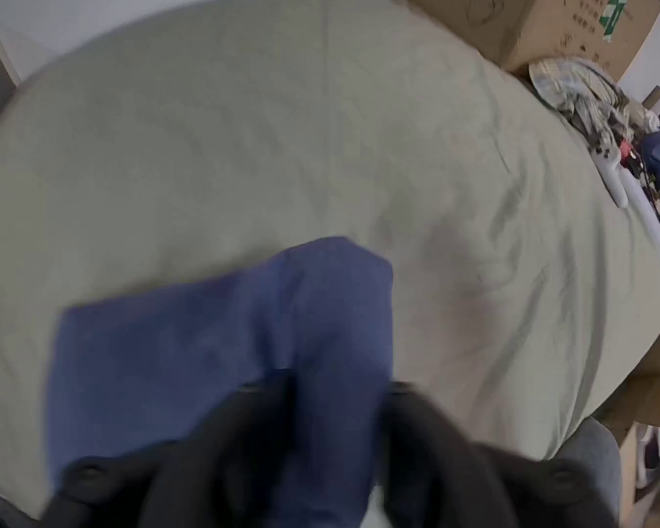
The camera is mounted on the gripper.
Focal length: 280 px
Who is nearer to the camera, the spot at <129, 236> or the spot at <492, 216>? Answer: spot at <129, 236>
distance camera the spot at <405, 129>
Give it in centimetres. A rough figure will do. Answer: 29
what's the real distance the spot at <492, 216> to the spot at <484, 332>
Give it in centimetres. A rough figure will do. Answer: 12
